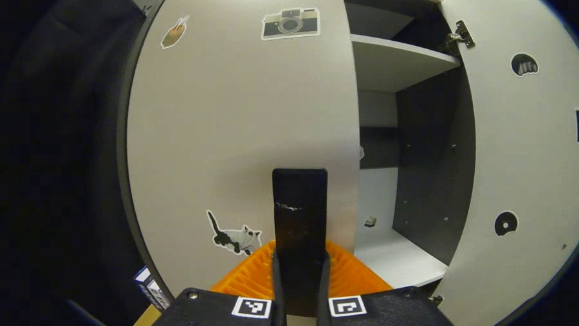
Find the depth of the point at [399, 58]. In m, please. ~0.262 meters
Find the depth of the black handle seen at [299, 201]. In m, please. ~0.116 meters
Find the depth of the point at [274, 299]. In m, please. ~0.073 meters
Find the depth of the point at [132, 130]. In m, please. ~0.180 meters
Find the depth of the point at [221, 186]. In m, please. ~0.167 meters
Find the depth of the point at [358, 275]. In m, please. ~0.090 meters
